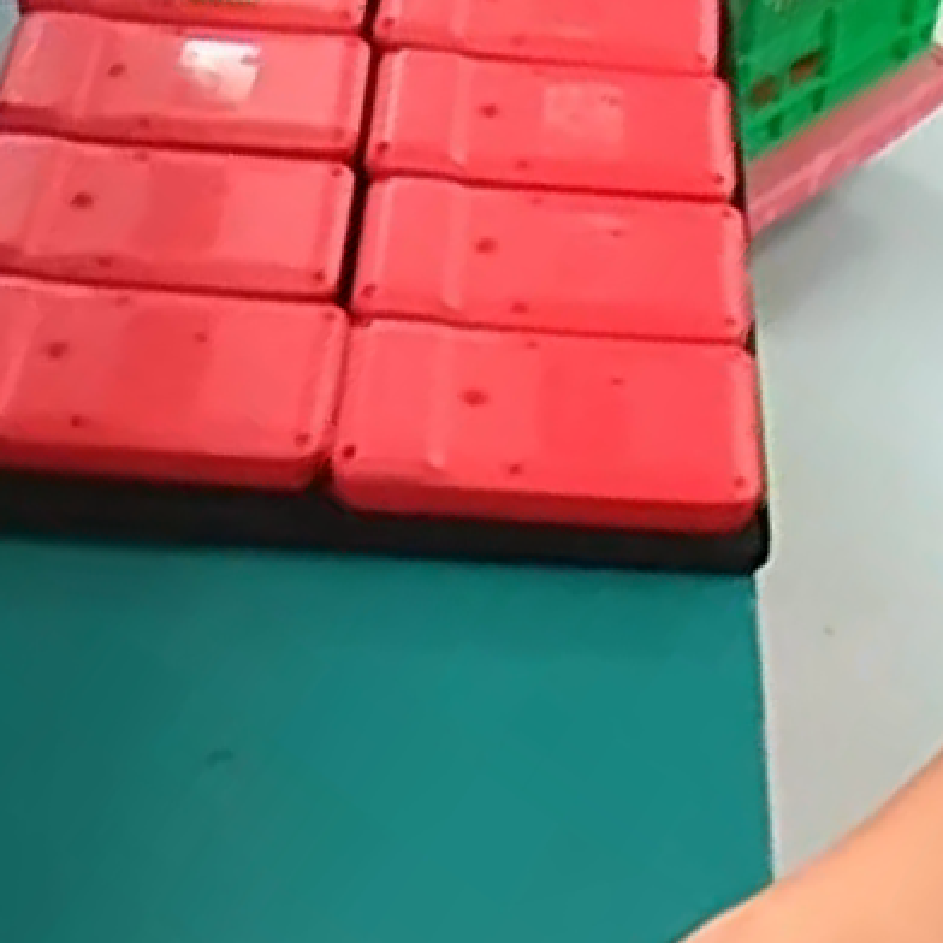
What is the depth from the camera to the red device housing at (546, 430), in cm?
53.1
